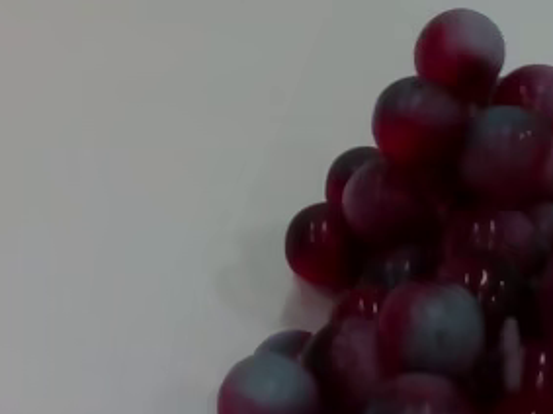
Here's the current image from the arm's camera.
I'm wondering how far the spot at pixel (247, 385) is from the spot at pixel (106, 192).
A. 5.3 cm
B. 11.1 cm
B
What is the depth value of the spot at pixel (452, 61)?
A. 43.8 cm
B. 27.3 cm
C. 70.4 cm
B
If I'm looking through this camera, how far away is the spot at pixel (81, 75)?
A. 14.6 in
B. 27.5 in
A
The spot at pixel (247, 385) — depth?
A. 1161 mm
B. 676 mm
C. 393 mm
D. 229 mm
D
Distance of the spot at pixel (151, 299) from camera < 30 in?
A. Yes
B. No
A
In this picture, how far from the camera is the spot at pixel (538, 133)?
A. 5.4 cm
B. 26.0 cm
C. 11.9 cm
B
